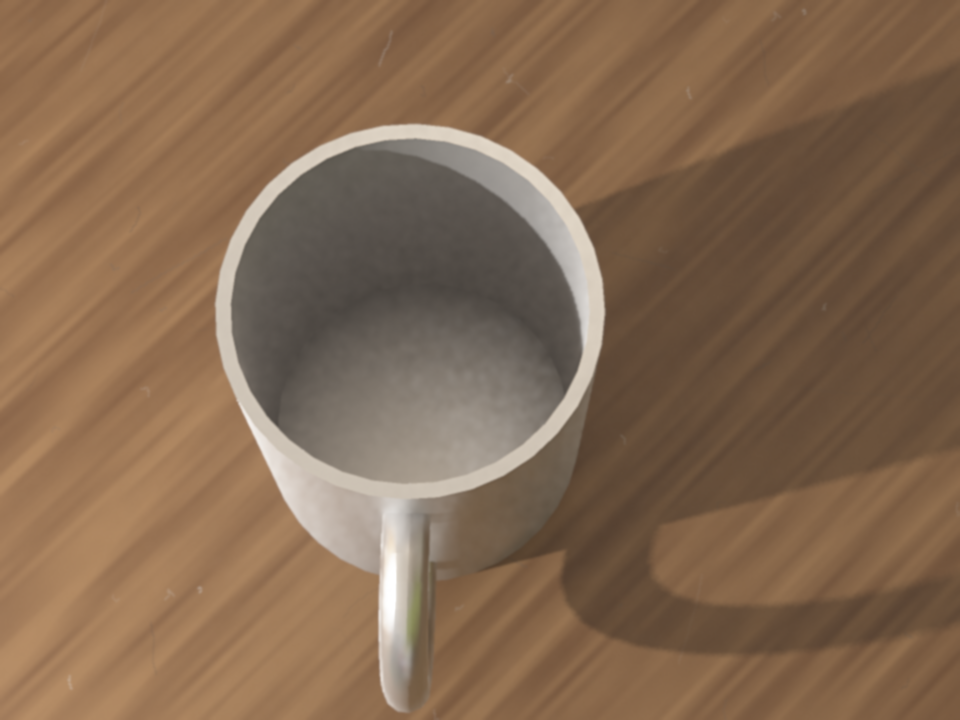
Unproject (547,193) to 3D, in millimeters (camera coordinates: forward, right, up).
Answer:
(435, 14, 34)

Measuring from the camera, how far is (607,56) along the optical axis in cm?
56.0

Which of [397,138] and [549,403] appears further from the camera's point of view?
[549,403]

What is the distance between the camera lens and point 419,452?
53.0cm

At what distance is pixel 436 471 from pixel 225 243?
81mm

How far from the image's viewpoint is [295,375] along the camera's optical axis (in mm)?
535

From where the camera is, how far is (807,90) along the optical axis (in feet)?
1.83

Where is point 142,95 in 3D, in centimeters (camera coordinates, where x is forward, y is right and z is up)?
(55.7, -8.7, 6.8)

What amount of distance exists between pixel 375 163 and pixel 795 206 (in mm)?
143

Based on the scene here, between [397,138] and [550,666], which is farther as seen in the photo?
[550,666]

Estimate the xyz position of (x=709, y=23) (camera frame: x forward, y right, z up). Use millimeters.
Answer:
(562, 60, 88)

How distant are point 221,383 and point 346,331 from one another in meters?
0.03

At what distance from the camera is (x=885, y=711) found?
518 mm

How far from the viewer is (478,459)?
530 millimetres

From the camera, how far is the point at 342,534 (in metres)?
0.48

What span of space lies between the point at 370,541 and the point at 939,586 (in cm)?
14.5

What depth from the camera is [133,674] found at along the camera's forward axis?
1.708ft

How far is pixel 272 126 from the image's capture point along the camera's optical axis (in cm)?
55.5

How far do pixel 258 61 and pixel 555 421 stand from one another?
0.18 meters

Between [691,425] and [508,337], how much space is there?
1.99 inches

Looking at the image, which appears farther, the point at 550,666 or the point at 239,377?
the point at 550,666
